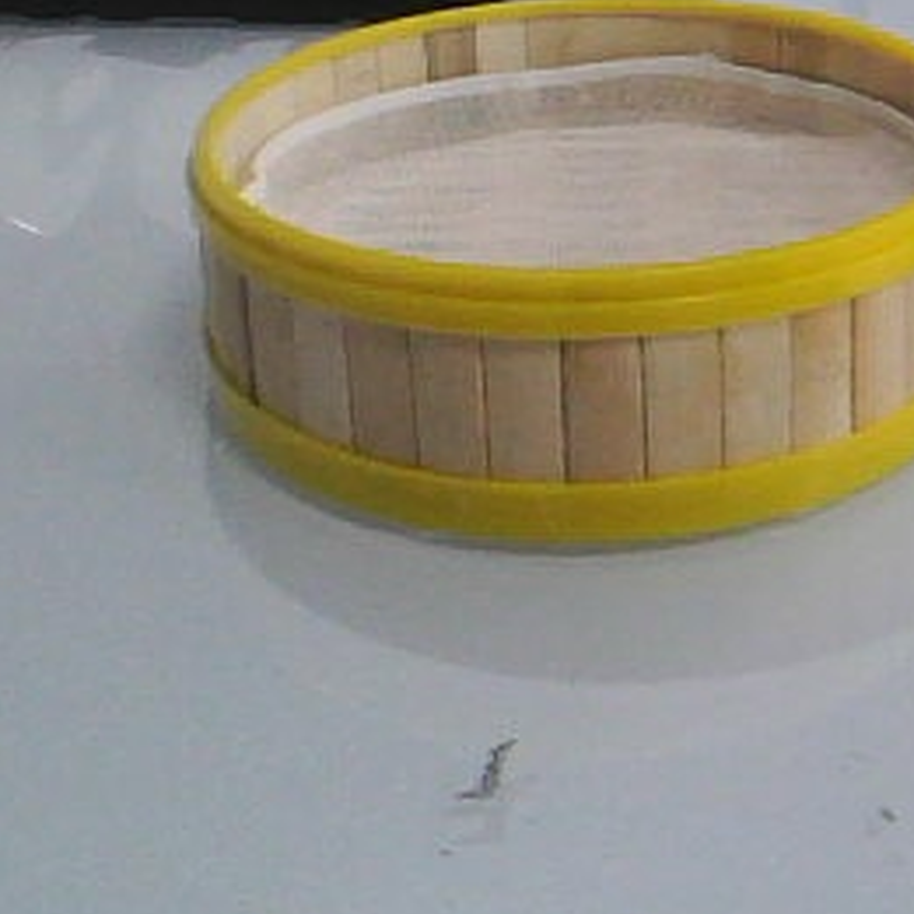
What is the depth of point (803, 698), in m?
0.359
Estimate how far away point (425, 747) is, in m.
0.345
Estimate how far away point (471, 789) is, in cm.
33.2
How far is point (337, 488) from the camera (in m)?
0.411
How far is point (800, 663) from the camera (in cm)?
36.8
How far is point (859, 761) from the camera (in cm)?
34.1
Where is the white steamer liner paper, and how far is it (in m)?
(586, 162), 0.546 m
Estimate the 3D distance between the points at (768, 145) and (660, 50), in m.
0.052
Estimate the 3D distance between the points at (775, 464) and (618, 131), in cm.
19.6
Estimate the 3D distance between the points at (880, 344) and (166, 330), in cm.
22.2
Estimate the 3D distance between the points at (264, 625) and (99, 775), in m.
0.052
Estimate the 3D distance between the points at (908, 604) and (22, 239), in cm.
33.8
